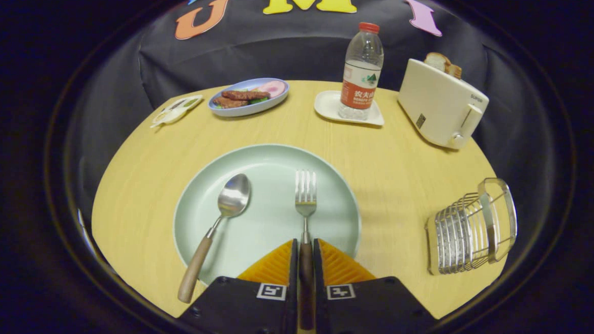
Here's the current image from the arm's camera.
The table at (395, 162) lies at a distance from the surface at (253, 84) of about 44cm.
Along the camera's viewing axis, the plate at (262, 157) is 21cm out.
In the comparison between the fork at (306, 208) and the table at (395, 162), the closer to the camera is the fork.
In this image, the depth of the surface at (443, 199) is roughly 16cm.
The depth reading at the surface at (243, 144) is 26cm.
